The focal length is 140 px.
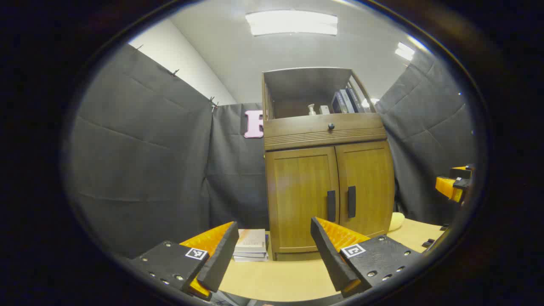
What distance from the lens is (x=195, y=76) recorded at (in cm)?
153.0

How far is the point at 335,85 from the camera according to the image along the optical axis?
82.7 cm

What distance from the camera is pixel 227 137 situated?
51.48 inches

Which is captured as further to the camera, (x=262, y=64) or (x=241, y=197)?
(x=262, y=64)

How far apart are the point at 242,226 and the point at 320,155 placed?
104.2cm

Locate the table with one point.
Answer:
[280,280]

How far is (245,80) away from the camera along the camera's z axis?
8.219ft

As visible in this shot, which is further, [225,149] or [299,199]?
[225,149]

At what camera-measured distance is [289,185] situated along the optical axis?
1.817ft

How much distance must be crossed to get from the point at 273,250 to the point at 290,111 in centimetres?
109.1

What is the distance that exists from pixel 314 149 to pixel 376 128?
36.0 cm

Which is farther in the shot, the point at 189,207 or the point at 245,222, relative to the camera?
the point at 245,222

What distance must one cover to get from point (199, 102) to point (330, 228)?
152.2 cm

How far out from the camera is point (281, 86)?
3.018 ft

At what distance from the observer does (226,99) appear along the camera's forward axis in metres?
2.69

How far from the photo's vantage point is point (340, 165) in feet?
1.73

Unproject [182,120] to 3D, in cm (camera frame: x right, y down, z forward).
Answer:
(-74.3, -31.9, 92.8)

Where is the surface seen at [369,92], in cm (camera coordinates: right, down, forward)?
(241.4, -174.3, 234.1)

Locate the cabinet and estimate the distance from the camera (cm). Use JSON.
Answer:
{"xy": [327, 170], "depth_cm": 53.6}
